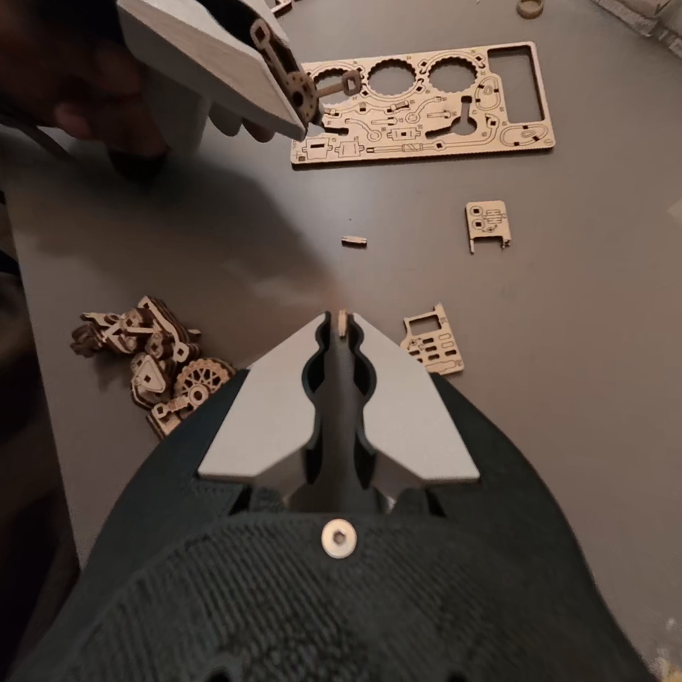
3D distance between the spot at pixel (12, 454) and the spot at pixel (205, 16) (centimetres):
23.5
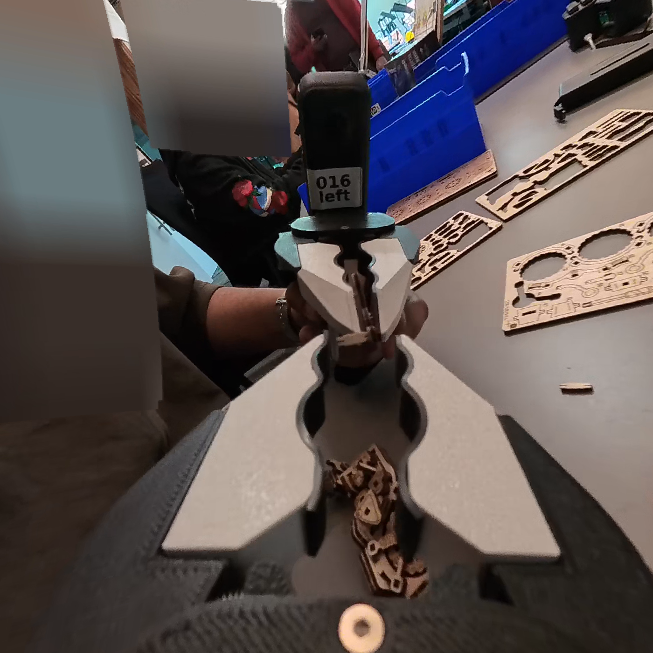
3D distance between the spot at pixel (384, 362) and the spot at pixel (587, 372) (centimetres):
15.8
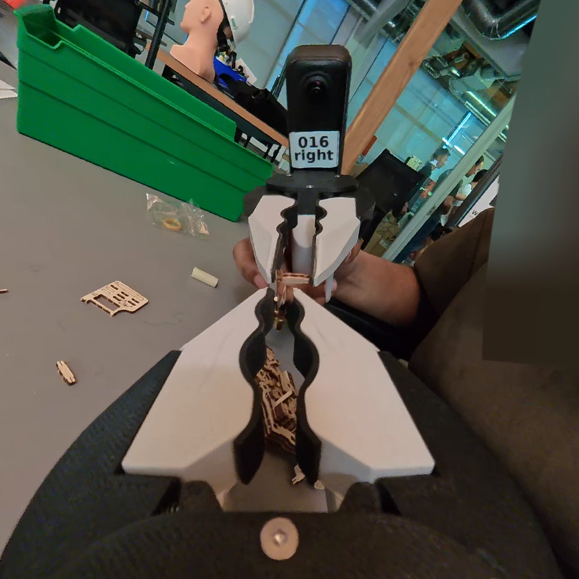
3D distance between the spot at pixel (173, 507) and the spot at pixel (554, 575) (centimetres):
6.5
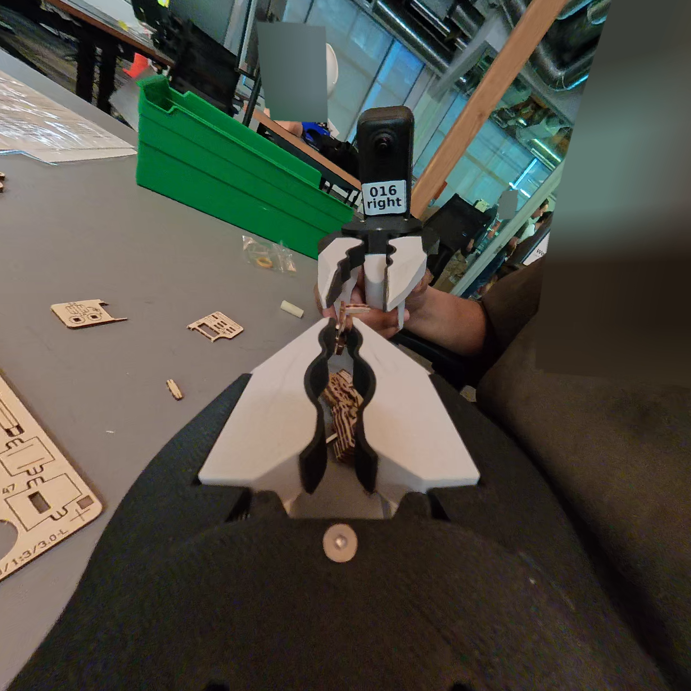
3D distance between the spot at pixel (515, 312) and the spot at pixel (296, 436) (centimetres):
38.3
